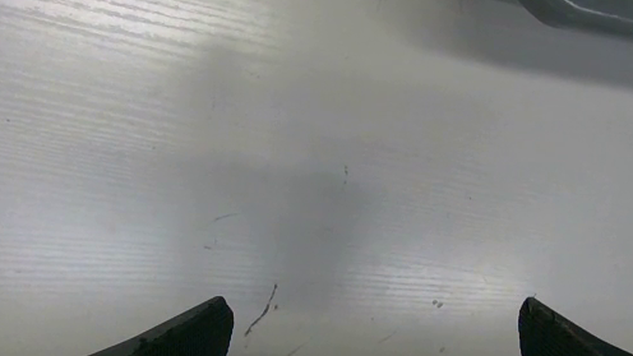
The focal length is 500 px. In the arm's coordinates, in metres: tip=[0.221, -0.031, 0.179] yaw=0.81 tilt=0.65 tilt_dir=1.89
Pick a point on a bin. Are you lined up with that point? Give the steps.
Bin: pixel (622, 8)
Where the gripper would land if it went straight down: (288, 190)
Error right in the picture ~ 0.095 m
Error up in the picture ~ 0.087 m
Picture right, in the arm's axes = (cos(yaw), sin(yaw)) = (cos(0.81), sin(0.81)) = (0.689, 0.724)
Picture up, in the arm's axes = (-sin(yaw), cos(yaw)) = (-0.724, 0.689)
Move = error right * picture right + error up * picture up = 0.095 * (0.689, 0.724) + 0.087 * (-0.724, 0.689) = (0.002, 0.129) m
Target = tip + move = (0.221, -0.031) + (0.002, 0.129) = (0.223, 0.098) m
Distance to move = sqrt(0.002**2 + 0.129**2) = 0.129 m
Lined up (within 0.02 m)? 0.129 >= 0.02, so no
